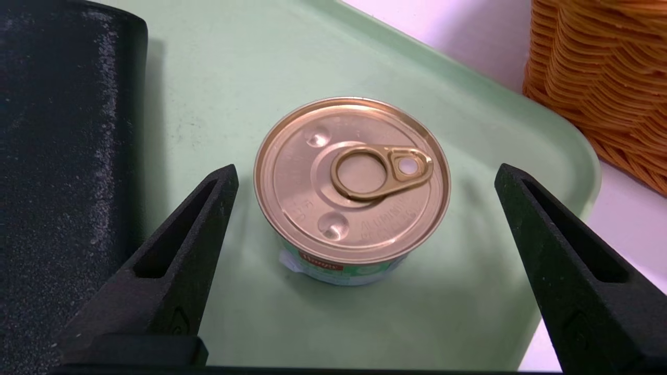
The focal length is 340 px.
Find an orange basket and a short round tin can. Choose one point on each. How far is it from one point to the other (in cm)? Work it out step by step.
Orange basket: at (596, 66), depth ≈ 13.2 cm
Short round tin can: at (353, 184), depth ≈ 11.5 cm
Difference in the image plane ≈ 10.8 cm
Depth difference = 13.2 − 11.5 = 1.7 cm
Total distance = √(difference in the image plane² + depth difference²) = √(10.8² + 1.7²) = 10.9 cm
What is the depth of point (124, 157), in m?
0.12
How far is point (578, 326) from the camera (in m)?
0.07
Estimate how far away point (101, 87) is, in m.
0.13
